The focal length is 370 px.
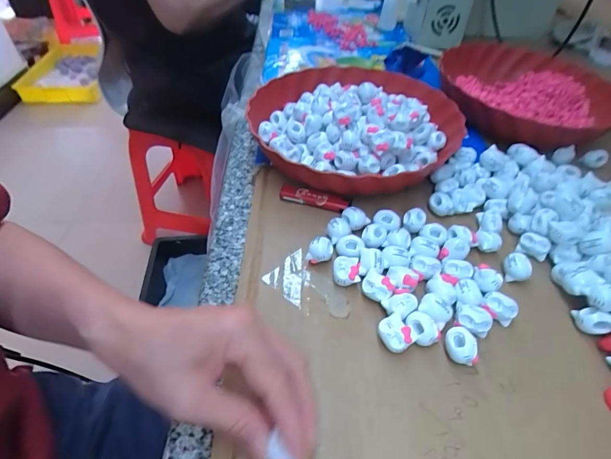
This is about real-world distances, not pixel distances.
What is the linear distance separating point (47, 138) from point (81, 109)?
22.9 centimetres

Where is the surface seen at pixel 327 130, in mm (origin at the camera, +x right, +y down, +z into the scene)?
(24, -109, 409)

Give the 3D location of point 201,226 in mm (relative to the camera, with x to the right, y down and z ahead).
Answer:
(-323, -9, 1149)

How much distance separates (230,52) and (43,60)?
1823 mm

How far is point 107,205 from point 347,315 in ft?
6.290

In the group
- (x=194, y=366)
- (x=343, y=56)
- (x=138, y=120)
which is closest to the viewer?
(x=194, y=366)

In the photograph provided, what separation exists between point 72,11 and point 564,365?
2.654 m

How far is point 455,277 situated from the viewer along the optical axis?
0.314 m

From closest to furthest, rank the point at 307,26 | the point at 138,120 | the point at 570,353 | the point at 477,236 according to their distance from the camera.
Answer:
the point at 570,353, the point at 477,236, the point at 307,26, the point at 138,120

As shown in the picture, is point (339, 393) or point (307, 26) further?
point (307, 26)

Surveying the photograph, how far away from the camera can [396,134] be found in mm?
372

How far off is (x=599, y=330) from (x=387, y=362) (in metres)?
0.169

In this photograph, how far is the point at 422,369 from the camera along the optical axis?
27.3 centimetres

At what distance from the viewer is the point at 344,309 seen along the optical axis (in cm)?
30.5

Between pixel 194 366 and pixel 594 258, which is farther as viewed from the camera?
pixel 594 258

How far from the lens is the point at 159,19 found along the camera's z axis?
0.709 meters

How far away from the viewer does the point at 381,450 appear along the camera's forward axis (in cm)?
23.5

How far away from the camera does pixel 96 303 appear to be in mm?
232

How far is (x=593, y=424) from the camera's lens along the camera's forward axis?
0.821 feet

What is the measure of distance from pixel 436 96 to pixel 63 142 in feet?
6.363

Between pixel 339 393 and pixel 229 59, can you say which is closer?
pixel 339 393

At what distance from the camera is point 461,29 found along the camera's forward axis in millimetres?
702

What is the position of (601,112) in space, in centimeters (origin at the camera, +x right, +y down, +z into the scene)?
(41.7, -16.4, 52.1)
